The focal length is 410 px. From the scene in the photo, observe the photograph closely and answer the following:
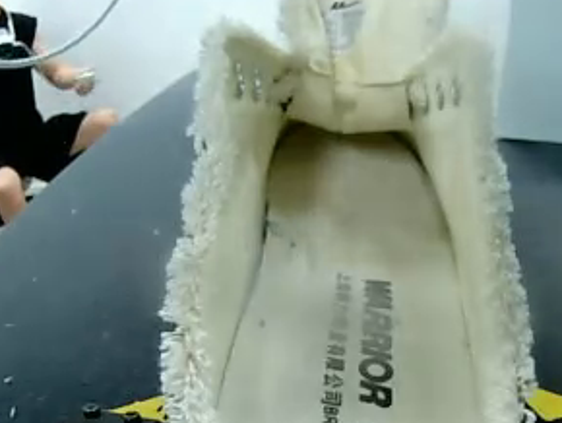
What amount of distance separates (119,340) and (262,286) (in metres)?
0.068

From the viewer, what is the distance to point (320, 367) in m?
0.101

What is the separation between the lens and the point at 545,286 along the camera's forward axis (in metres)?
0.151

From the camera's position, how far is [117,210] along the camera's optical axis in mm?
242

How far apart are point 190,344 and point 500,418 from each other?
6.3 cm

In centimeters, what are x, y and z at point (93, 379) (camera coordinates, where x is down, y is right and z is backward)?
(5.9, -7.2, -13.1)

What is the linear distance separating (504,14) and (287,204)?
0.251 m

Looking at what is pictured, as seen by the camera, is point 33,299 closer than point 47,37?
Yes

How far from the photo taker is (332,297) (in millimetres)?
124

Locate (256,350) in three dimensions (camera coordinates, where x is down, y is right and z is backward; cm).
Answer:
(3.7, -0.7, -10.7)

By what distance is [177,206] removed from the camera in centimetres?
23.8

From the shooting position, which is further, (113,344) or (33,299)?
(33,299)

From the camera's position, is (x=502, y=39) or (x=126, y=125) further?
(x=126, y=125)

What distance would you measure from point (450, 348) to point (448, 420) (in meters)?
0.026

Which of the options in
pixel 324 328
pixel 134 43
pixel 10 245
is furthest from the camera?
pixel 134 43

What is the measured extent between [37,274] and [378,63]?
0.659 feet

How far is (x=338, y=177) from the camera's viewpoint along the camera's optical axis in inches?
6.97

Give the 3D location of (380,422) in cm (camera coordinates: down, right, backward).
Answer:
(4.9, 2.2, -8.4)

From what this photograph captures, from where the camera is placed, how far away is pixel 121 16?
147.1 cm

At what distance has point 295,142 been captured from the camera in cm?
19.7

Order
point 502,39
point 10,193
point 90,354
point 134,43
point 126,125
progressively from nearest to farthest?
point 90,354, point 502,39, point 126,125, point 10,193, point 134,43

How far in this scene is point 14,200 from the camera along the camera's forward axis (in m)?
1.031

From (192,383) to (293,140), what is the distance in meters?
0.143
